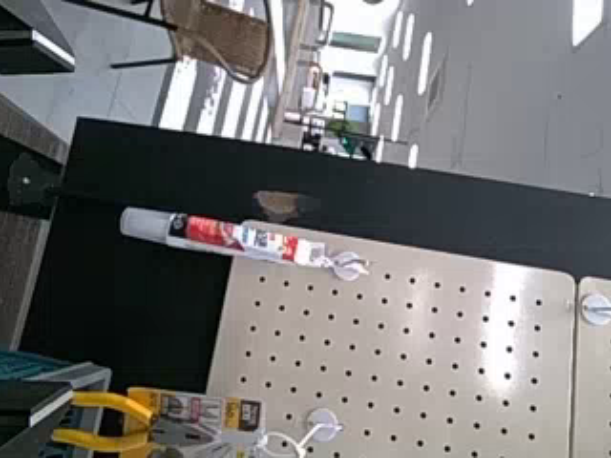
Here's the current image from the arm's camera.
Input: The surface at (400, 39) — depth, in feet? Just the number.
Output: 11.4
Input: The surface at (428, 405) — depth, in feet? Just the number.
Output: 1.5
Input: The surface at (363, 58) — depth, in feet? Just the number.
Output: 12.5
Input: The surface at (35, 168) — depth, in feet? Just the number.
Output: 1.4
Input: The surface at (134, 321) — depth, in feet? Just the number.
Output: 1.6
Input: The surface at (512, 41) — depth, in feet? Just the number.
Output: 9.4
